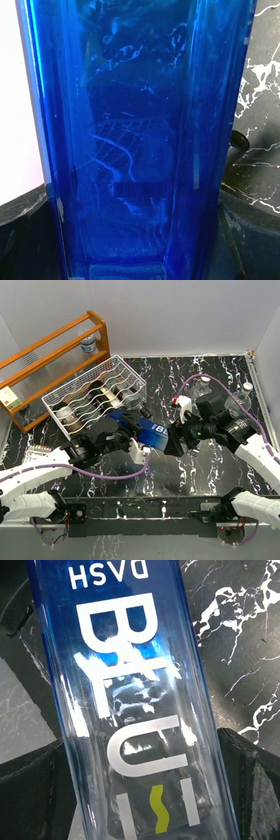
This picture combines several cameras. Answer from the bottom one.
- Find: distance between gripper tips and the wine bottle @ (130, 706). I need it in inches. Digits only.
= 2.1
